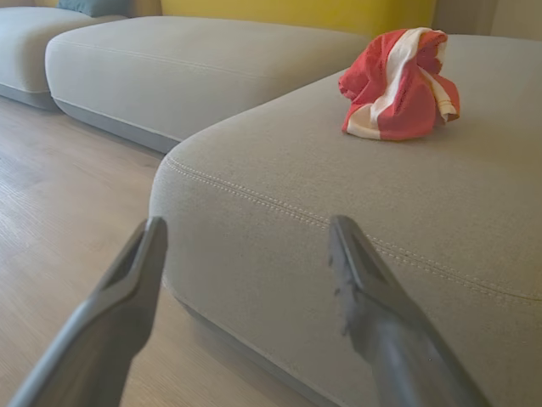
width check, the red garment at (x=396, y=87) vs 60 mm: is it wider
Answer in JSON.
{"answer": true}
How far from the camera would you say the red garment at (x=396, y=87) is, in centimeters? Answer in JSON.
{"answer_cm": 50.4}
